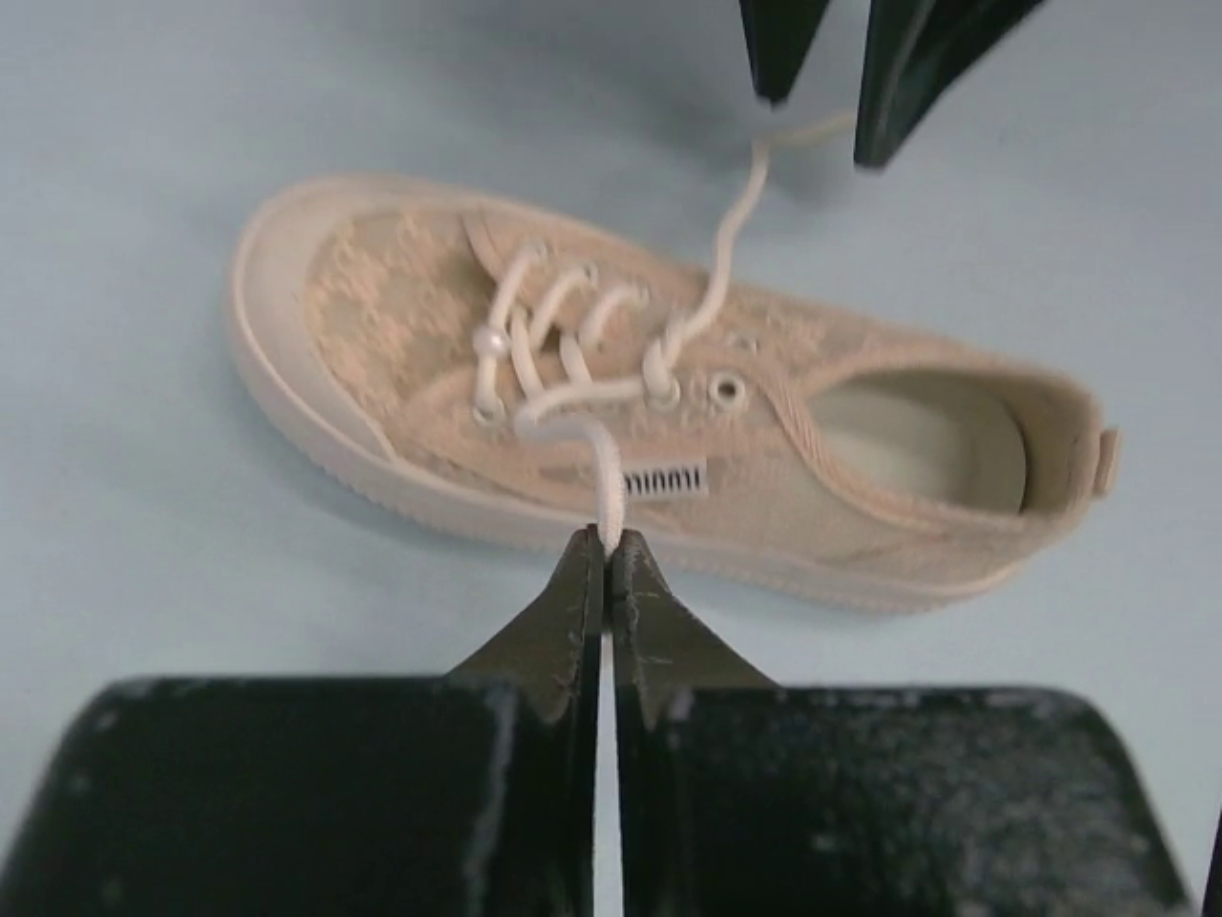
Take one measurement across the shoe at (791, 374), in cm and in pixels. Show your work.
Actual size ≈ 22.3 cm
Endpoints: (234, 273), (1117, 434)
Size in pixels = √((1117 − 234)² + (434 − 273)²) = 898 px
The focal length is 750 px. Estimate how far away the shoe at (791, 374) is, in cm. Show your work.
Depth = focal length × actual size / size in pixels = 750 × 22.3 / 898 = 18.6 cm
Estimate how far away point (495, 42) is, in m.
0.270
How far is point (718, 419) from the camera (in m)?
0.181
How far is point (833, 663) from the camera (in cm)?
24.4
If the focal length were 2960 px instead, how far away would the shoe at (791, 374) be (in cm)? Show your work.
Depth = focal length × actual size / size in pixels = 2960 × 22.3 / 898 = 73.5 cm
